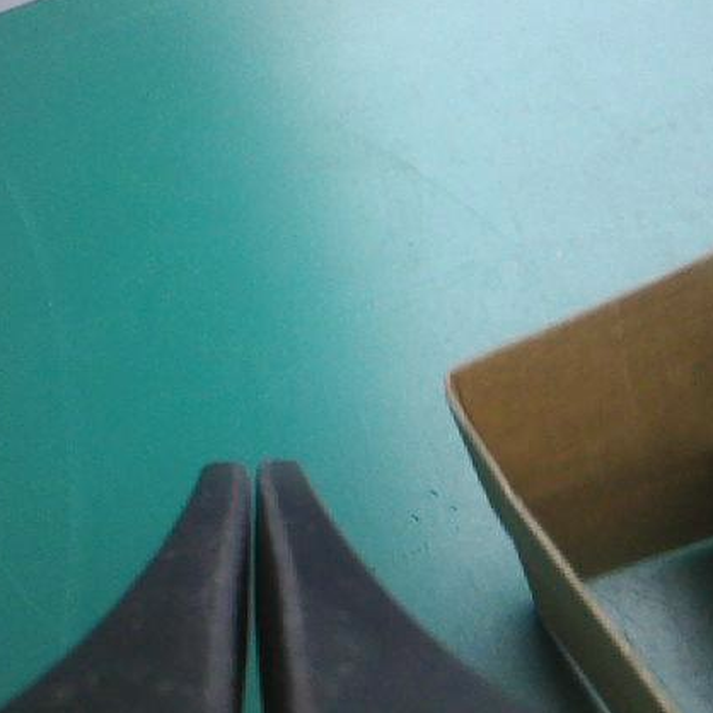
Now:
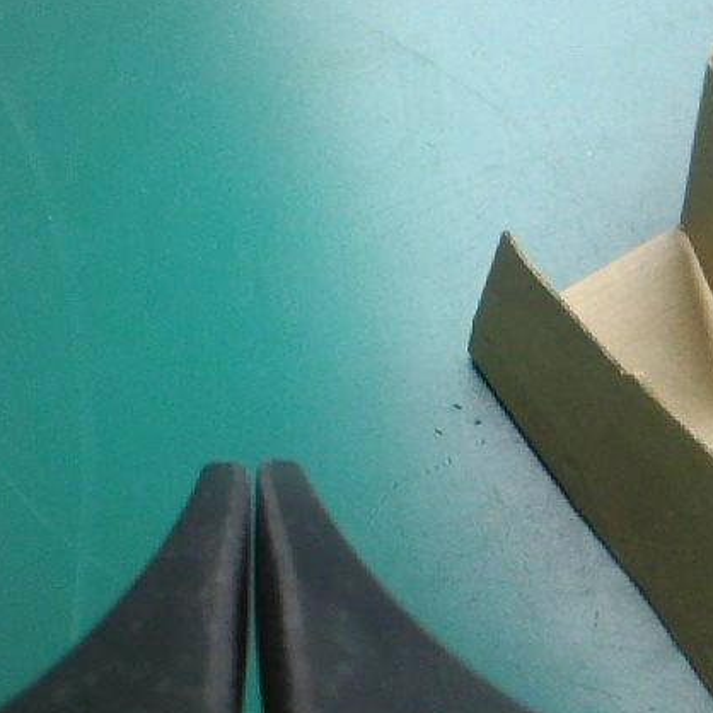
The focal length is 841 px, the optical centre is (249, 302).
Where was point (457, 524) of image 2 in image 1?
[434, 611]
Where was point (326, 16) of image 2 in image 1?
[315, 124]
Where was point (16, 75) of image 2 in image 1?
[25, 173]
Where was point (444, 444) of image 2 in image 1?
[421, 530]
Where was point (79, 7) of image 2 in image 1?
[87, 113]
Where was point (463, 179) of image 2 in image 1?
[441, 276]
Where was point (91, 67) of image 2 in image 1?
[96, 167]
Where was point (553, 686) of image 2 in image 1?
out of view
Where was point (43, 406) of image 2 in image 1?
[34, 488]
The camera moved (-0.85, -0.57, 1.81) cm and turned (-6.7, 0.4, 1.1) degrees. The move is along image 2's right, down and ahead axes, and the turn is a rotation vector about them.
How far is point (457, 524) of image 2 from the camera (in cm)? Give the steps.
Same point in image 1: (434, 611)
Lens distortion: small
Corrected for the turn = (434, 611) rotated by (6.7, -0.4, -1.1) degrees = (426, 500)
Disparity in x = 426 - 457 = -31 px
Pixels from centre = 426 - 249 = 177 px
Depth = (focal length · move right - pixels from centre · move ahead) / disparity = (841 · (-0.85) - 177 · 1.81) / (-31) = (-714.85 - 320.37) / (-31) = -1035.22 / (-31) = 33.4 cm
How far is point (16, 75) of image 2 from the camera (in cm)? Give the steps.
Same point in image 1: (25, 173)
Lens distortion: small
Corrected for the turn = (25, 173) rotated by (6.7, -0.4, -1.1) degrees = (10, 74)
Disparity in x = 10 - 16 = -6 px, too small to triangulate
Depth ≈ 50.5 cm
